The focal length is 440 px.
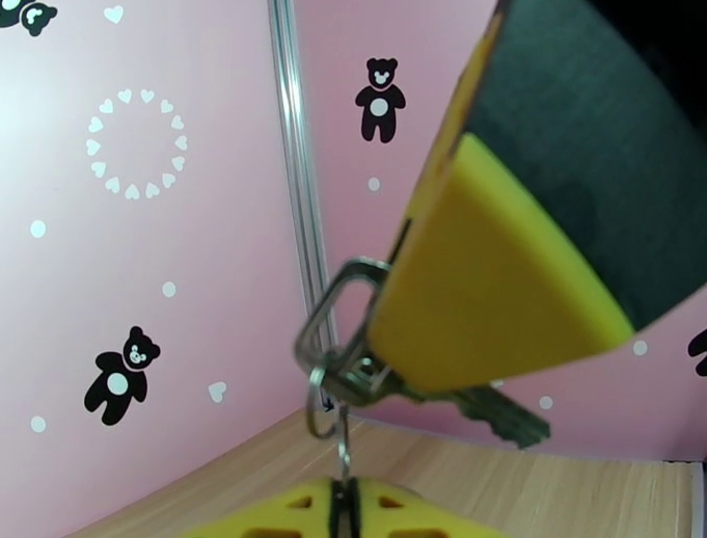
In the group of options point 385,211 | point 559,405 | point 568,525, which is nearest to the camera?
point 568,525

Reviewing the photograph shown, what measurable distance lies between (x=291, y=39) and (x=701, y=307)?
84.7cm

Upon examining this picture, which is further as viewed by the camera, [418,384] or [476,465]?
[476,465]

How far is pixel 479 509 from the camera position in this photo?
44.9 cm

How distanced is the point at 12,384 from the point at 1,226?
0.201 meters

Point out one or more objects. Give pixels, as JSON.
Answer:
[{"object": "dark grey key", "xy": [501, 415]}, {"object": "keyring", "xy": [313, 411]}]

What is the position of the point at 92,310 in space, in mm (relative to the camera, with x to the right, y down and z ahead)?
(-352, 54, 510)

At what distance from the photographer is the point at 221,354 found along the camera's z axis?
0.683m

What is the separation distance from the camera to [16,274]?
16.52 inches

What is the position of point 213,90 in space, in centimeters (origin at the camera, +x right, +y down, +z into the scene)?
(-23.9, -30.7, 67.6)

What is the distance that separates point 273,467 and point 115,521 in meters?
0.262

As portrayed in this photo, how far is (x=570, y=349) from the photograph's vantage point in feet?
0.177

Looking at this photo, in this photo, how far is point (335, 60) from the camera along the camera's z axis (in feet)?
2.397

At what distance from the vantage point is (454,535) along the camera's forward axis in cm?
6.4

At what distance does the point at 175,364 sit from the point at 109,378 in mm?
115

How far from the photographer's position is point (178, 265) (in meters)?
0.626

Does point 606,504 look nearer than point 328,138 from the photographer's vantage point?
Yes

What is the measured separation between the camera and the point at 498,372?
63mm
